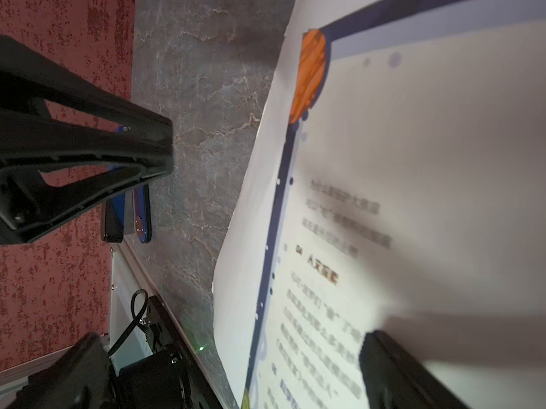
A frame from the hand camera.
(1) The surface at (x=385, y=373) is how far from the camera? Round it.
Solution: roughly 9 cm
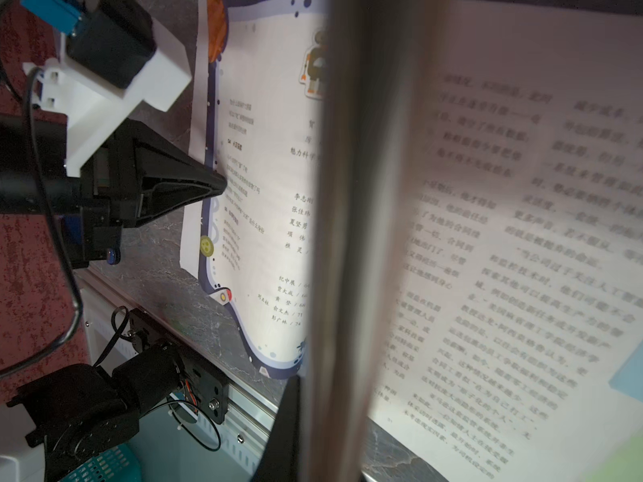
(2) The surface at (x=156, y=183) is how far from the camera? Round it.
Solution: roughly 19 cm
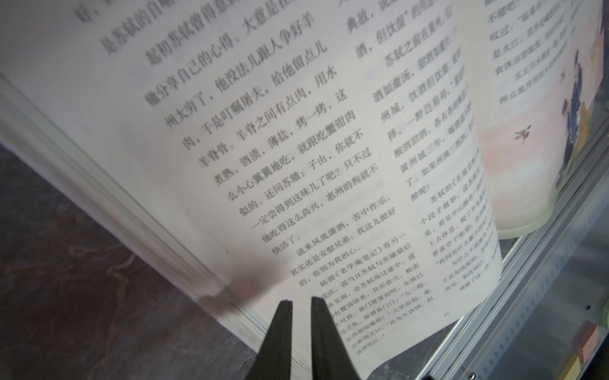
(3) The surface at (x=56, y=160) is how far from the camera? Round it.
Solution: roughly 7 cm
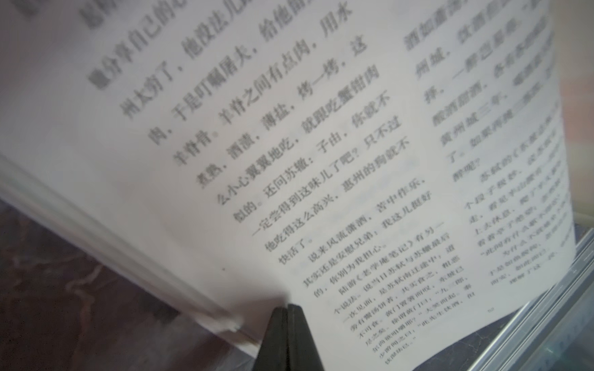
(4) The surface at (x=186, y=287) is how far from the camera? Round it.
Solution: roughly 8 cm
